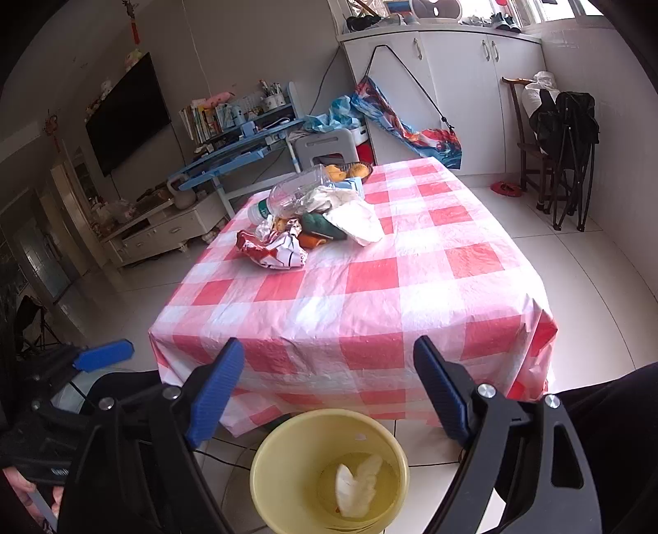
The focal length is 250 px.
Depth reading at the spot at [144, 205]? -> The range from the camera to the spot at [144, 205] is 1649 mm.
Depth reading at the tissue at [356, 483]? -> The range from the camera to the tissue at [356, 483] is 373 mm.
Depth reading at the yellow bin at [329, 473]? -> The range from the camera to the yellow bin at [329, 473] is 426 mm.
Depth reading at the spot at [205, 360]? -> The range from the camera to the spot at [205, 360] is 288 mm.
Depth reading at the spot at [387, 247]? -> The range from the camera to the spot at [387, 247] is 304 mm.
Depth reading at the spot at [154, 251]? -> The range from the camera to the spot at [154, 251] is 1775 mm.
